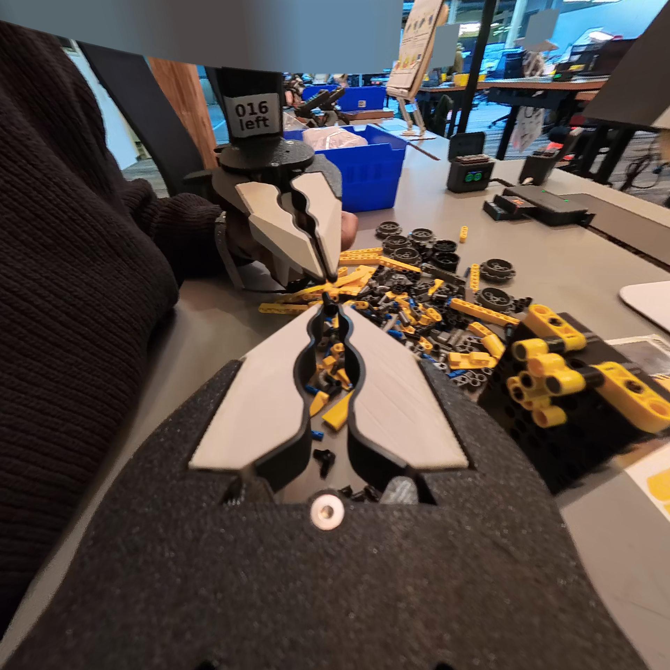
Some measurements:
### Determine whether the surface at <389, 232> or the surface at <5, 235> is closer to the camera.
Should be the surface at <5, 235>.

### Which of these is closer to the viewer: the surface at <465, 257> or the surface at <187, 419>?
The surface at <187, 419>, by the look of it.

### Which has the larger distance to the camera, the surface at <593, 532> or the surface at <524, 138>?
the surface at <524, 138>

### what is distance of the surface at <521, 344> to the camera
Estimated at 10.6 centimetres.

### So how far is the surface at <389, 232> from the surface at <5, 235>?
Around 38.8 centimetres, point to point.

### How far apart are the surface at <187, 419> and the surface at <521, 344> in real space, point to point?
They're about 11.5 centimetres apart.

